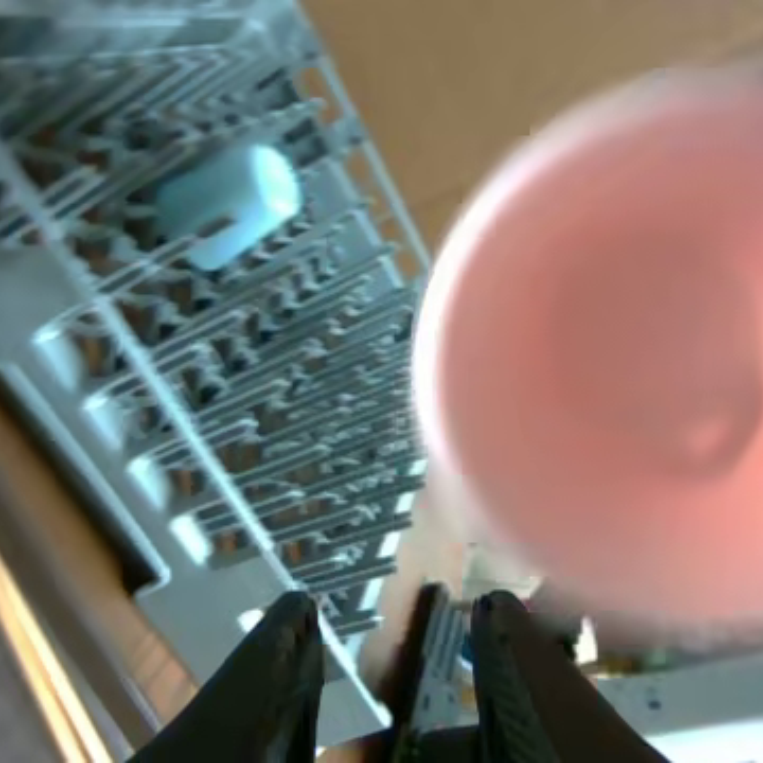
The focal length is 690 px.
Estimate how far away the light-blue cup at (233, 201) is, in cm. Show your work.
Real size ≈ 10.4 cm
Edge pixels: (171, 237), (293, 168)
Size in pixels = √((293 − 171)² + (237 − 168)²) = 140 px
Depth = focal length × real size / size in pixels = 690 × 10.4 / 140 = 51.3 cm
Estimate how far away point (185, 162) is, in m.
0.503
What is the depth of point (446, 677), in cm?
63.6
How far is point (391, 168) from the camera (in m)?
0.893
